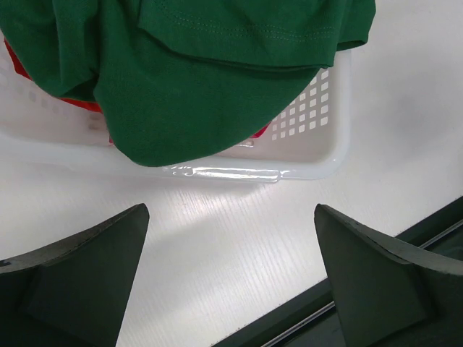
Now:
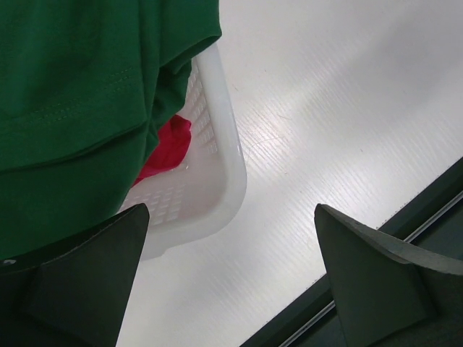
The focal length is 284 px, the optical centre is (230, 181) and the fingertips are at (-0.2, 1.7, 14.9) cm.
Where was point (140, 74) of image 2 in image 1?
[338, 35]
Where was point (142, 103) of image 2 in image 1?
[333, 52]
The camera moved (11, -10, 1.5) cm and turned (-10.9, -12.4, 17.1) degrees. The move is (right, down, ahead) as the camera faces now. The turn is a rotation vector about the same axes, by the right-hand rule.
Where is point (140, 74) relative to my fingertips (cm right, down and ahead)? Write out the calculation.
In image 1: (338, 35)
Lens distortion: small
With the camera's turn undone = (338, 35) rotated by (10.9, 12.4, -17.1) degrees = (366, -107)
Parallax in x = 366 - 140 = 226 px
Pixels from centre = 366 - 230 = 136 px
Depth = (focal length * move right - pixels from centre * move ahead) / parallax = (284 * 11 - 136 * 1.5) / 226 = (3124 - 204) / 226 = 2920 / 226 = 12.9 cm
Right of the camera = (x - centre x) * depth / focal length = (140 - 230) * 12.9 / 284 = -4.1 cm
Down from the camera = (y - centre y) * depth / focal length = (74 - 181) * 12.9 / 284 = -4.9 cm
Offset = (right, down, depth) - fingertips = (-4.1, -4.9, 12.9) - (-0.2, 1.7, 14.9) = (-3.9, -6.6, -2.0) cm
Between the fingers? no
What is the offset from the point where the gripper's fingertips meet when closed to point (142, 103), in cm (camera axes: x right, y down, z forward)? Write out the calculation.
In image 1: (333, 52)
Lens distortion: small
With the camera's turn undone = (333, 52) rotated by (10.9, 12.4, -17.1) degrees = (364, -81)
Parallax in x = 364 - 142 = 222 px
Pixels from centre = 364 - 230 = 134 px
Depth = (focal length * move right - pixels from centre * move ahead) / parallax = (284 * 11 - 134 * 1.5) / 222 = (3124 - 201) / 222 = 2923 / 222 = 13.2 cm
Right of the camera = (x - centre x) * depth / focal length = (142 - 230) * 13.2 / 284 = -4.1 cm
Down from the camera = (y - centre y) * depth / focal length = (103 - 181) * 13.2 / 284 = -3.6 cm
Offset = (right, down, depth) - fingertips = (-4.1, -3.6, 13.2) - (-0.2, 1.7, 14.9) = (-3.9, -5.3, -1.7) cm
Between the fingers? no
